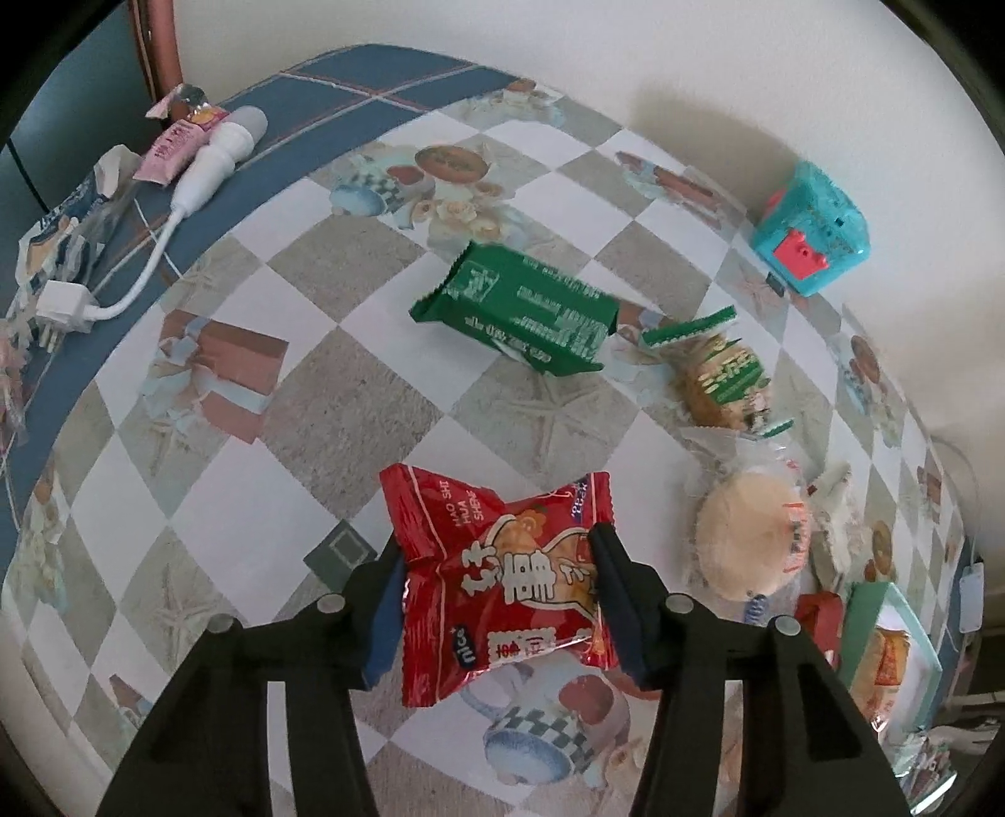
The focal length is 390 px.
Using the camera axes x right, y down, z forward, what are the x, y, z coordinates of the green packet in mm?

(8, -53, 152)

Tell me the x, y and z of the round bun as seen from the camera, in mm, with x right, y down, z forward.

(98, 41, 127)

